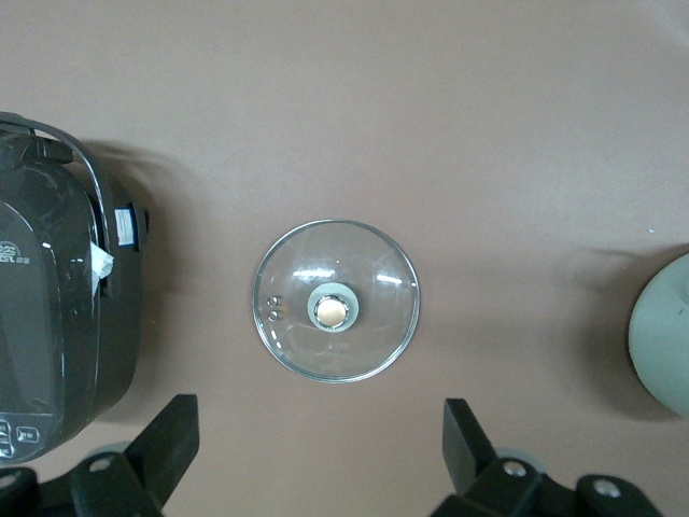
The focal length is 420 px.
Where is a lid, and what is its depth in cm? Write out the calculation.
Position in the image: (373, 312)
Endpoints: (252, 301), (419, 301)
Size in the image = 419 − 252 = 167 px
Real size ≈ 24.1 cm
Distance from the camera = focal length × real size / size in the image = 420 × 24.1 / 167 = 60.6 cm
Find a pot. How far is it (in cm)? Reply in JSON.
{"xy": [662, 334], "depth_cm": 51.4}
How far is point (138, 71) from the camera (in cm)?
57.6
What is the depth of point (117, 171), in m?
0.591
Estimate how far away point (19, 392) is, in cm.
44.4
